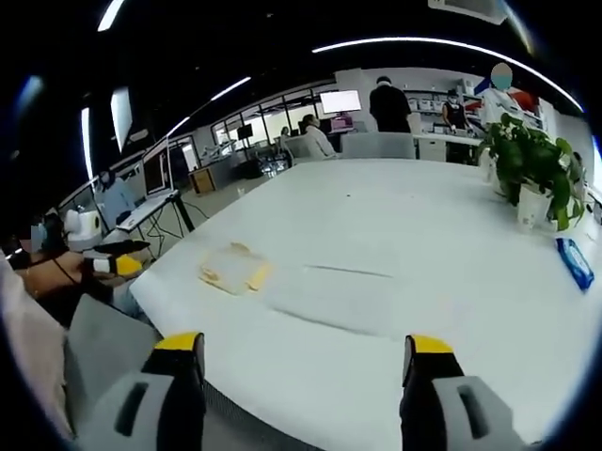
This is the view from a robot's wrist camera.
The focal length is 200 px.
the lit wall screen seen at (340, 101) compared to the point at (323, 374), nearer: The point at (323, 374).
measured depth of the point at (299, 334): 24.5 cm.
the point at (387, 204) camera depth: 50.6 cm.
